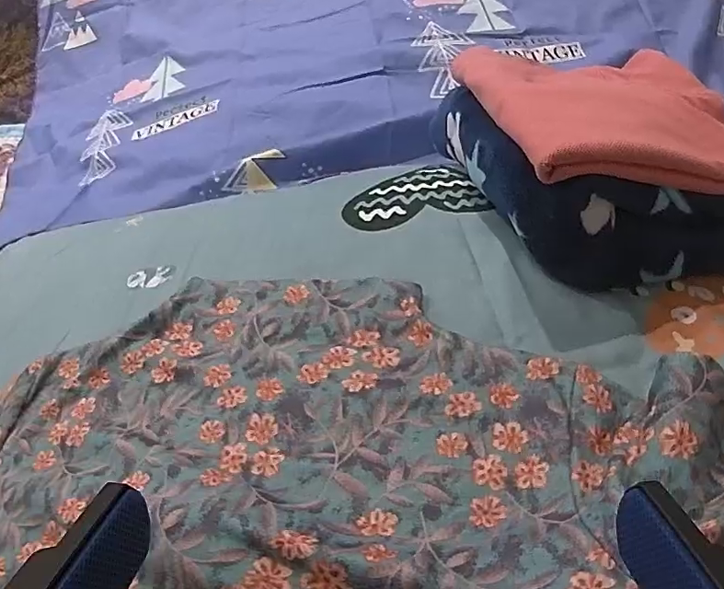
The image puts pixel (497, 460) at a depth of 27.4 cm.
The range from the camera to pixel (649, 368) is 30.9 cm.
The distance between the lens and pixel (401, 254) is 44.4 cm.
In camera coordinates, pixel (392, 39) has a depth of 87.7 cm.
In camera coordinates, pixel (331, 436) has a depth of 30.7 cm.
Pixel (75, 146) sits 94.1 cm from the camera.
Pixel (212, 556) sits 23.8 cm from the camera.
